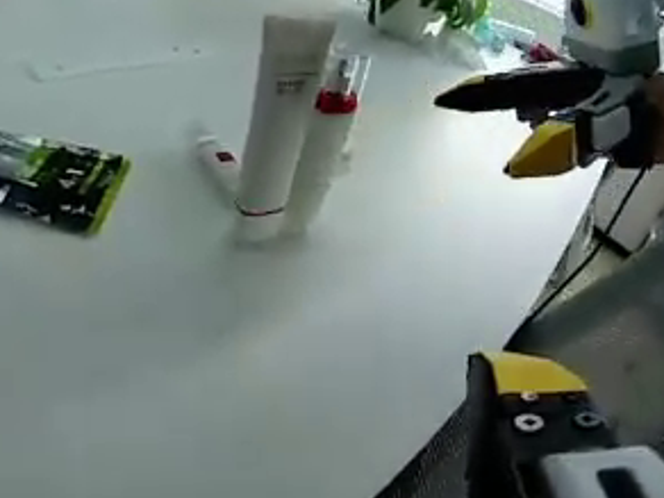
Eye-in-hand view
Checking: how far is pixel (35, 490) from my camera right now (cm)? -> 19.5
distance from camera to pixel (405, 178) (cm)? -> 55.3
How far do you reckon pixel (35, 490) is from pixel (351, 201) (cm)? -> 37.9
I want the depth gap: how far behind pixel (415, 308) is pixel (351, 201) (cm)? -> 8.8
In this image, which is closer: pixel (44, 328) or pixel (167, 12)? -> pixel (44, 328)
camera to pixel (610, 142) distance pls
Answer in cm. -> 27.3
